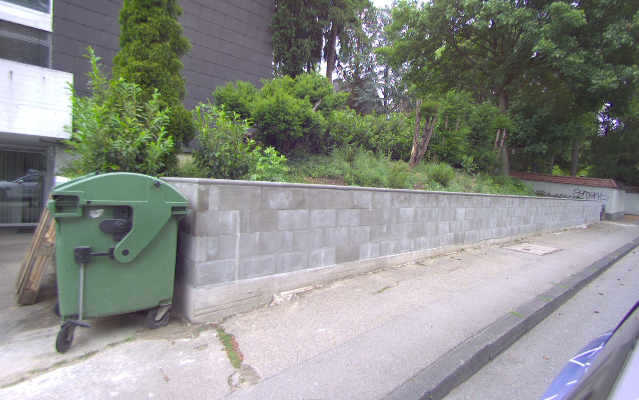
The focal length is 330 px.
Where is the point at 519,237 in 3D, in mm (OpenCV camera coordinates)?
(5666, 1111, 9155)

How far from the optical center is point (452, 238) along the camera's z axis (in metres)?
6.81

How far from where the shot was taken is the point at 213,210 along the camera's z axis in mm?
3421

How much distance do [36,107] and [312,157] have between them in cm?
566

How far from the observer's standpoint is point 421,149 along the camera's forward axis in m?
10.5

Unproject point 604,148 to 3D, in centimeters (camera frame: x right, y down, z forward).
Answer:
(1846, -293, 2105)

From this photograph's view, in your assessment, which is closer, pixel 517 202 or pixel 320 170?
pixel 320 170

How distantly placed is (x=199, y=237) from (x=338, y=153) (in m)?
5.00

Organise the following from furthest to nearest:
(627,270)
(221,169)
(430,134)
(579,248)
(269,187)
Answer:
(430,134)
(579,248)
(627,270)
(221,169)
(269,187)

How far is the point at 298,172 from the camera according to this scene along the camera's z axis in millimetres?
6580

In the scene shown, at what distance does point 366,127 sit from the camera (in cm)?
1038

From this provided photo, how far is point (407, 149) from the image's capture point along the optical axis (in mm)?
11819

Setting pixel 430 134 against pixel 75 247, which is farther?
pixel 430 134

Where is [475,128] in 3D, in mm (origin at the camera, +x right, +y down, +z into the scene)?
(6438, -2631, 13287)

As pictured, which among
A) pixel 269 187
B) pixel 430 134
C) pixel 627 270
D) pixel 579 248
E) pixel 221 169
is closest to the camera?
pixel 269 187

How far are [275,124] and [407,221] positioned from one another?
2915 mm

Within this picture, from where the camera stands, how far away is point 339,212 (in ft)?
15.1

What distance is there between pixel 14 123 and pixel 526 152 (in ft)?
69.3

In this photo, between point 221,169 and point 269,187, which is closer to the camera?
point 269,187

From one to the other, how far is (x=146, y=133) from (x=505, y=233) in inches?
337

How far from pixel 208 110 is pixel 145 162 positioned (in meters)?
1.45

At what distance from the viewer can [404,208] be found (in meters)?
5.61

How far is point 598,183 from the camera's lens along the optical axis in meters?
19.1
